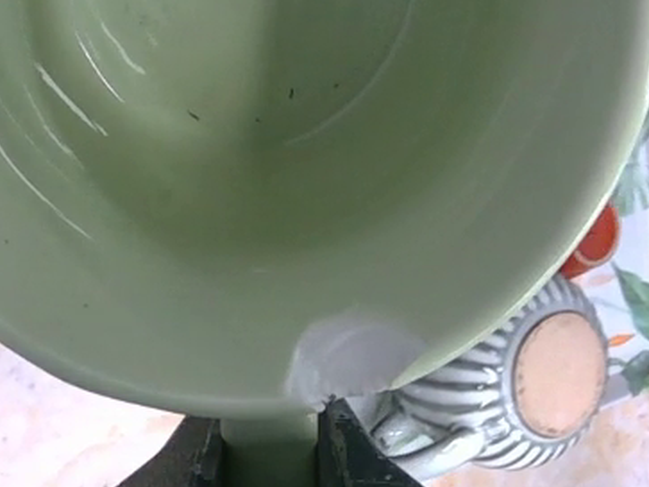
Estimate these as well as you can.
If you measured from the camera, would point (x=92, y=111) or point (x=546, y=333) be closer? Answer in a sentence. Between point (x=546, y=333) and point (x=92, y=111), the nearer to the camera turns out to be point (x=92, y=111).
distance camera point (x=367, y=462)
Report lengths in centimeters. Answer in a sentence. Along the camera's viewing axis, point (x=367, y=462) is 10.4cm out.
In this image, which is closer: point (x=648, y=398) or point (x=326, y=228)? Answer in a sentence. Between point (x=648, y=398) and point (x=326, y=228), the lens is nearest to point (x=326, y=228).
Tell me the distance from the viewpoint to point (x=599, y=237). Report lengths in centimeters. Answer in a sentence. The depth of point (x=599, y=237) is 40.1cm.
